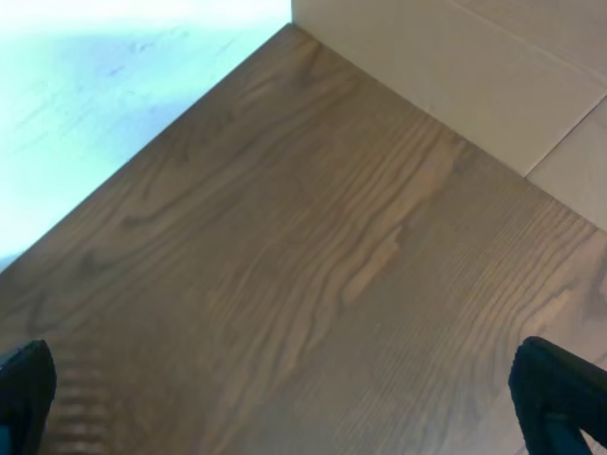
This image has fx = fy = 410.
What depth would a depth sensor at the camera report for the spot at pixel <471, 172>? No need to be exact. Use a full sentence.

The picture puts the spot at pixel <471, 172> at a depth of 535 mm.

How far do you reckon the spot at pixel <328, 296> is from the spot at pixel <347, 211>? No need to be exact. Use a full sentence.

The direct distance between the spot at pixel <328, 296> and the spot at pixel <347, 211> works out to 111 mm.

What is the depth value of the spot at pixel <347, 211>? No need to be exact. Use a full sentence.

Measured from the camera, the spot at pixel <347, 211> is 523 mm away.

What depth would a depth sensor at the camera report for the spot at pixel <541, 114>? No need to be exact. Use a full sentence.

The depth of the spot at pixel <541, 114> is 442 mm.

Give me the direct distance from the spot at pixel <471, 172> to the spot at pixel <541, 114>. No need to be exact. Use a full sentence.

A string stretched from the spot at pixel <471, 172> to the spot at pixel <541, 114> would measure 112 mm.

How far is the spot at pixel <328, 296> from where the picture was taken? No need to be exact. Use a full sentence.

The picture puts the spot at pixel <328, 296> at a depth of 487 mm.

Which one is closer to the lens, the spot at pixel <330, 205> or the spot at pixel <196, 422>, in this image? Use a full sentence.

Of the spot at pixel <330, 205> and the spot at pixel <196, 422>, the camera is closer to the spot at pixel <196, 422>.

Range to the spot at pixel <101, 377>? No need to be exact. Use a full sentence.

The distance from the camera to the spot at pixel <101, 377> is 465 mm.

